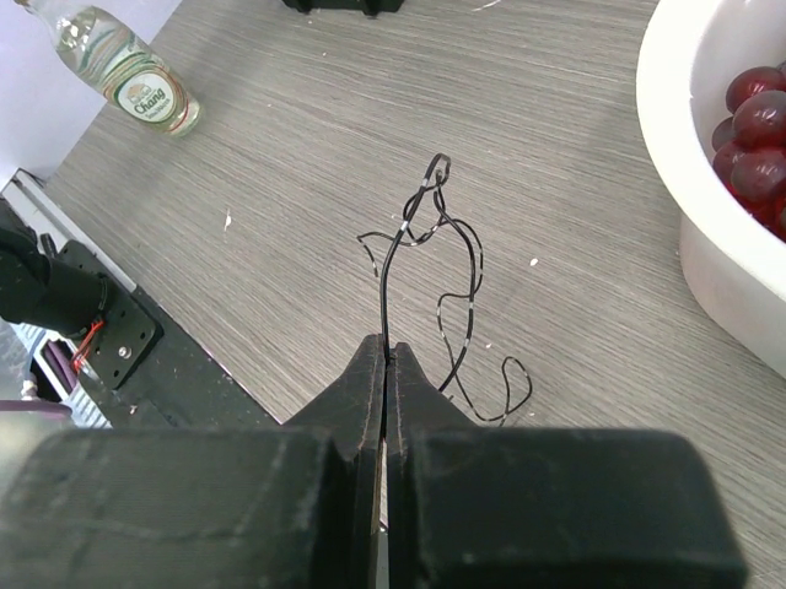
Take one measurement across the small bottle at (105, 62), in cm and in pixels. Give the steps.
Physical span ≈ 6.4 cm
Opposite edges: (87, 84), (132, 30)
Span in the image = √((132 - 87)² + (84 - 30)²) = 70 px
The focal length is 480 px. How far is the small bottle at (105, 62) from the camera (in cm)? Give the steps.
Distance from the camera = focal length · physical span / span in the image = 480 · 6.4 / 70 = 43.9 cm
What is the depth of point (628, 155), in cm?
30.9
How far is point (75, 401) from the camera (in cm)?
43.8
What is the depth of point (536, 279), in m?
0.306
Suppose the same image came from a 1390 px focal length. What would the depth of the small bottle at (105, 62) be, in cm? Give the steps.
Distance from the camera = focal length · physical span / span in the image = 1390 · 6.4 / 70 = 127.1 cm
